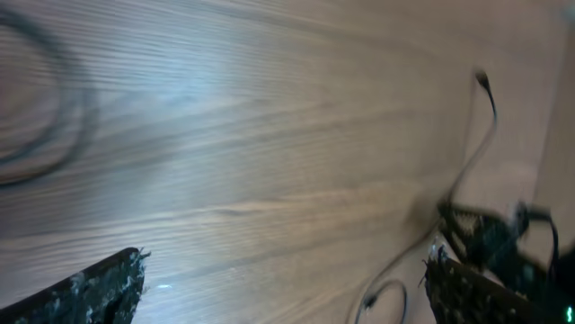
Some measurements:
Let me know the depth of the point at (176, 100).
29 cm
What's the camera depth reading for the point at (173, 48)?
28 cm
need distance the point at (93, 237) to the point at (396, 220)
44 cm
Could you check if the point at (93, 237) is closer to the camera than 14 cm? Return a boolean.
False
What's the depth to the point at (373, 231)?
48 cm
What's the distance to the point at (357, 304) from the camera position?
49 cm
